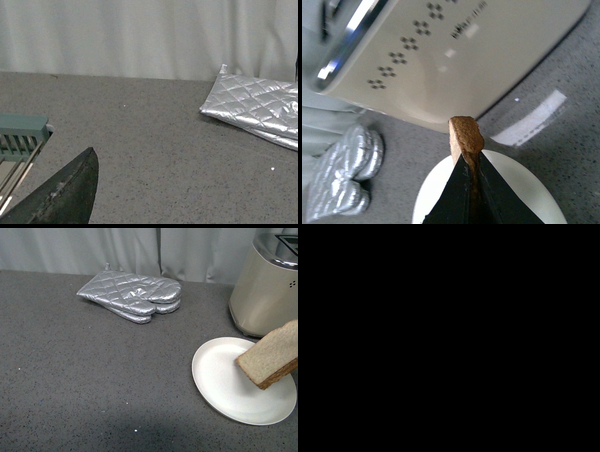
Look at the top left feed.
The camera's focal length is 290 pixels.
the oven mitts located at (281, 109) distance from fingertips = 0.44 meters
